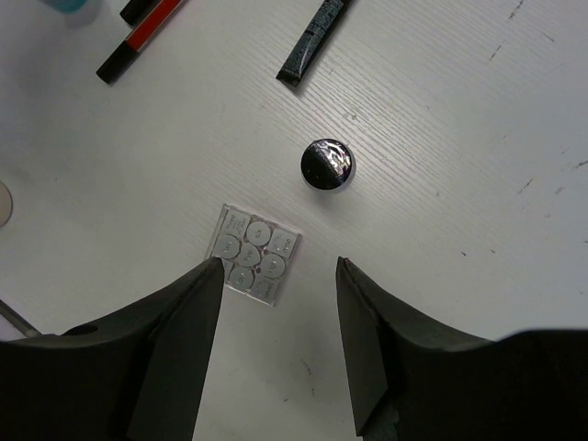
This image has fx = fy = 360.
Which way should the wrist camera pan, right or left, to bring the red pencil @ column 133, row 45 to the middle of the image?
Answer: Left
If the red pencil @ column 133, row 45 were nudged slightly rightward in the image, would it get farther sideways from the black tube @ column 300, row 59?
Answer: No
